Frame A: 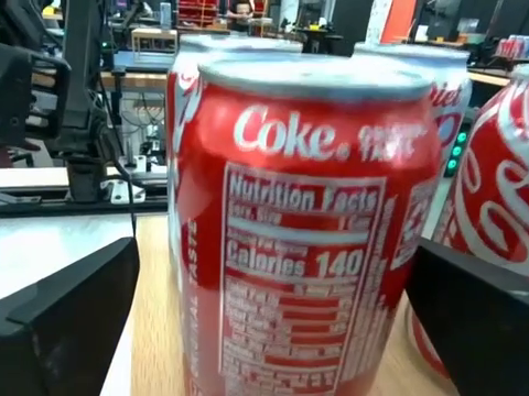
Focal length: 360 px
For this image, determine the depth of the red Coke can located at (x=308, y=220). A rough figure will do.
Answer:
7 cm.
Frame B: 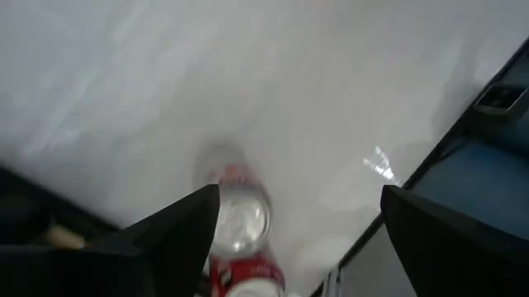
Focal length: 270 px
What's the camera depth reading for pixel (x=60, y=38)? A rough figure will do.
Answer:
24 cm.
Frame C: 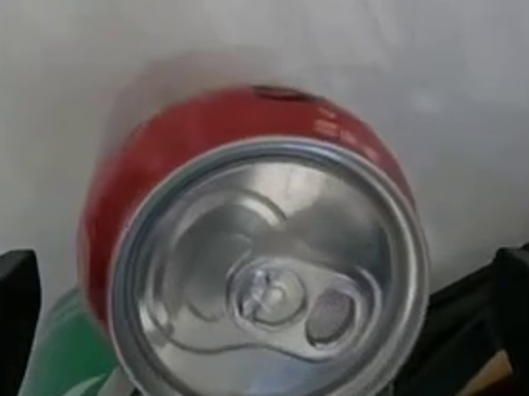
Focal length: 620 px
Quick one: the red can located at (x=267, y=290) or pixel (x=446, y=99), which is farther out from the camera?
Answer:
Pixel (x=446, y=99).
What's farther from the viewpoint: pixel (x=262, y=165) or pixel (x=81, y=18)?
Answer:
Pixel (x=81, y=18).
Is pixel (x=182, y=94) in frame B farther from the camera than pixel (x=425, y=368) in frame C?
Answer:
Yes.
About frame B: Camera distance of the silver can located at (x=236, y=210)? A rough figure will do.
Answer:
19 cm.
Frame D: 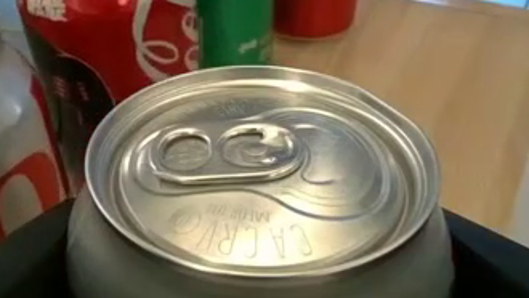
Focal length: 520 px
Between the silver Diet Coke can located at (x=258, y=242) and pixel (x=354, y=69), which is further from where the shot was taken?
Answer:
Pixel (x=354, y=69).
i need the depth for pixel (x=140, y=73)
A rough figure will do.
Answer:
17 cm.
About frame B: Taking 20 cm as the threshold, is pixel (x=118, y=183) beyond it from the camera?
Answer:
Yes.
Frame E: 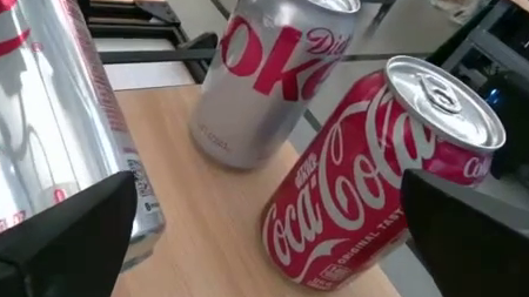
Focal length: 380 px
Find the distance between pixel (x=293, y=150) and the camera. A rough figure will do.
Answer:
30 cm.
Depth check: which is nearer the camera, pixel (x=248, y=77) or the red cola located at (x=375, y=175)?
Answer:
The red cola located at (x=375, y=175).
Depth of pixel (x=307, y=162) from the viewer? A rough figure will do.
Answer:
19 cm.
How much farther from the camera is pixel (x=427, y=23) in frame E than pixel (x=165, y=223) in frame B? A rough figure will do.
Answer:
389 cm.
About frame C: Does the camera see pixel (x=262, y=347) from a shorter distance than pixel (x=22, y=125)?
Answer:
Yes.
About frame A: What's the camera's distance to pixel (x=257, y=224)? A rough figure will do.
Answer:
7 cm.
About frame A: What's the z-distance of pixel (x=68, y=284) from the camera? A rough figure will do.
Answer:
7 cm.
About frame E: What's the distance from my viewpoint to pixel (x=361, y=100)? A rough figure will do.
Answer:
16 cm.
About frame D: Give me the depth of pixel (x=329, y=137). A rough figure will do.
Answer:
8 cm.
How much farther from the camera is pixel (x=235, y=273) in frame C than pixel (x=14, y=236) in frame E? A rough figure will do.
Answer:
4 cm.
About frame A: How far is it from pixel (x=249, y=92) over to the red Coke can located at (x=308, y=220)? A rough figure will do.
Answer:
3 cm.
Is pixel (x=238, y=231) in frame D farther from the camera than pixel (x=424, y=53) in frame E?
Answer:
No.
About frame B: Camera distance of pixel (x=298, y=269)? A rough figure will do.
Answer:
38 cm.
